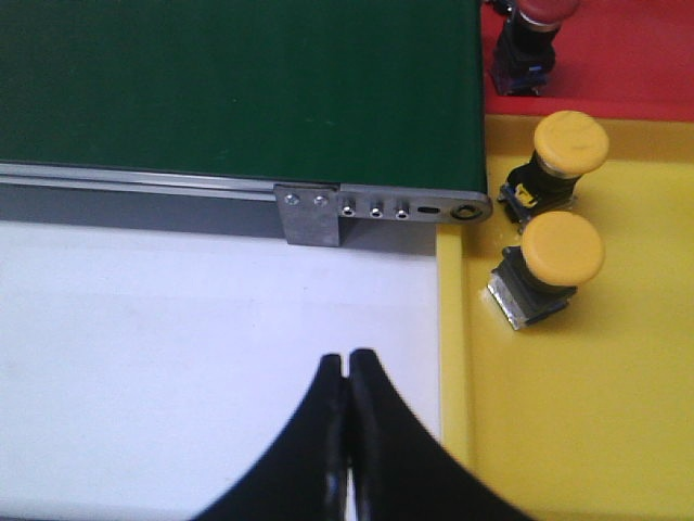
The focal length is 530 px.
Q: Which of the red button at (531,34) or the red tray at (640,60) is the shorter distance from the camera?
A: the red button
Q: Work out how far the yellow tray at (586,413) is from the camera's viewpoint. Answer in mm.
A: ~291 mm
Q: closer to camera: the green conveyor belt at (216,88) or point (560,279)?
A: point (560,279)
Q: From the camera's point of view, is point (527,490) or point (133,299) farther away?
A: point (133,299)
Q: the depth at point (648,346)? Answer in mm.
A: ~305 mm
